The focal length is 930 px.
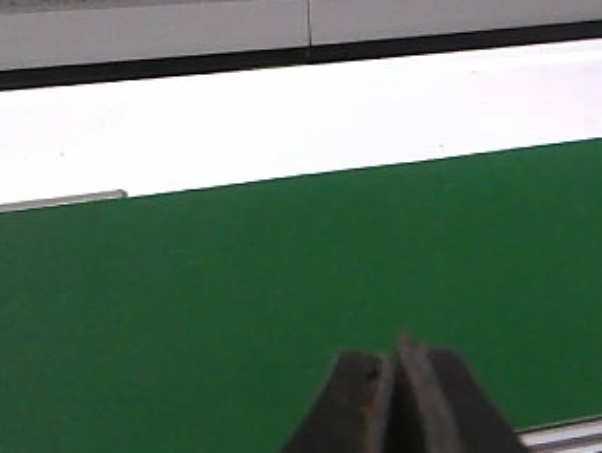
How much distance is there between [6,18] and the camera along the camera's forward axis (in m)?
0.57

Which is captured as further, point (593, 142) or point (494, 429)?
point (593, 142)

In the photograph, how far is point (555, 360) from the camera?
1.143 ft

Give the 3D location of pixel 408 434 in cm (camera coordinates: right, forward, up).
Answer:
(1.2, 10.6, -2.3)

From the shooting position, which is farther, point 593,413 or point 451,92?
point 451,92

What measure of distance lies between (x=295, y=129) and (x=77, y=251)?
195mm

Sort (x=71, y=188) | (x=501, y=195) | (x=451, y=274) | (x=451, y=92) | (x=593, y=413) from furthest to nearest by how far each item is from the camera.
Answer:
(x=451, y=92), (x=71, y=188), (x=501, y=195), (x=451, y=274), (x=593, y=413)

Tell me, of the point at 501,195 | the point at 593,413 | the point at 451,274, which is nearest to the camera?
the point at 593,413

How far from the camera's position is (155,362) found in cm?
35.9

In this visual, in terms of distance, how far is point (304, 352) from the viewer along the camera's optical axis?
35.9 centimetres

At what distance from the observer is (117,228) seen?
0.41m

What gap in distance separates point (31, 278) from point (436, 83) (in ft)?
0.98

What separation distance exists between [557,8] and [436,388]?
0.55 metres

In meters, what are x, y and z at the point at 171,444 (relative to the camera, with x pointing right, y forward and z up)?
(-0.044, 0.334, -0.075)

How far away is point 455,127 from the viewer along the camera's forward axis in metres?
0.56

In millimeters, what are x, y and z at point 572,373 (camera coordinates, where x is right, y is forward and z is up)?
(101, 344, -55)

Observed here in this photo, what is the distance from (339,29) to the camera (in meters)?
0.60

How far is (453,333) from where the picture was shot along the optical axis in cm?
36.1

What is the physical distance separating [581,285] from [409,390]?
0.29m

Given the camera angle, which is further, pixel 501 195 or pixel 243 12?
pixel 243 12

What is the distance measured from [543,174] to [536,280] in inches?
2.61

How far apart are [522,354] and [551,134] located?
23.1cm

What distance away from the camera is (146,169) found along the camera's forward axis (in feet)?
1.77
